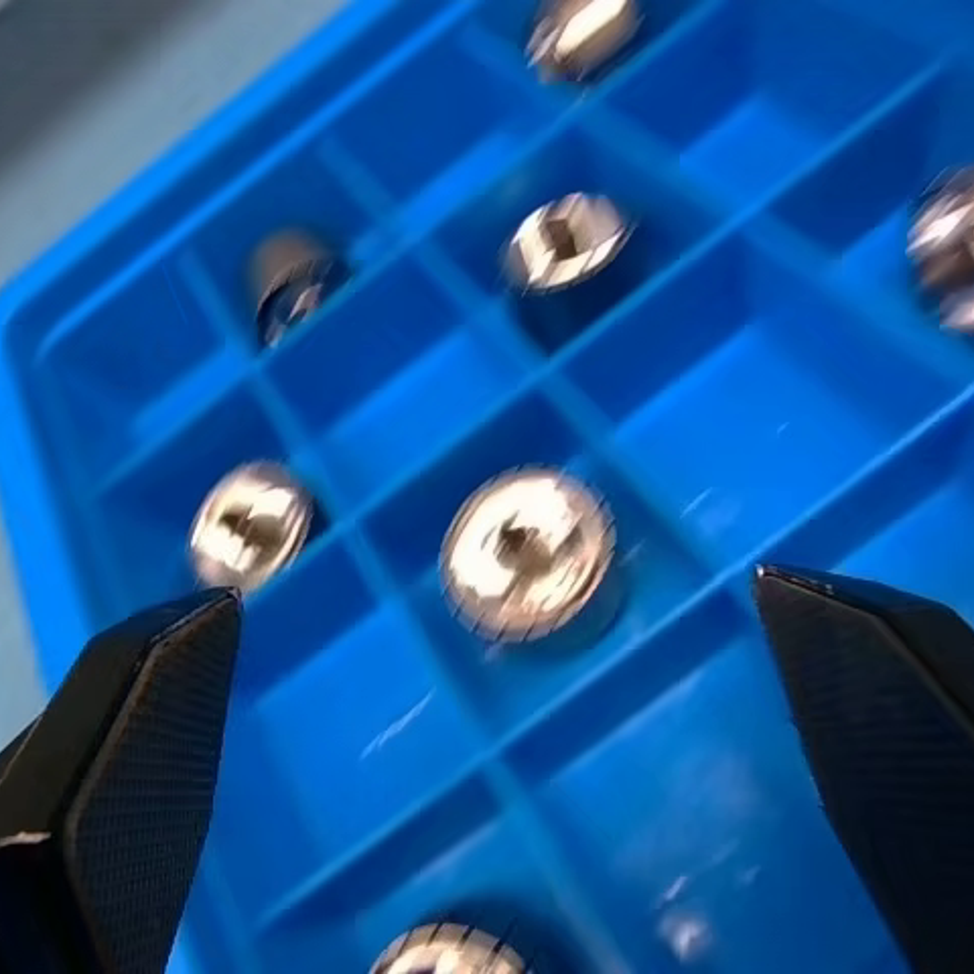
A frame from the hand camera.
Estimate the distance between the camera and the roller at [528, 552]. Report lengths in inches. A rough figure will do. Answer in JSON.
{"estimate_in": 6}
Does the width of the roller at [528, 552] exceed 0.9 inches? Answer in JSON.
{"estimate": true}
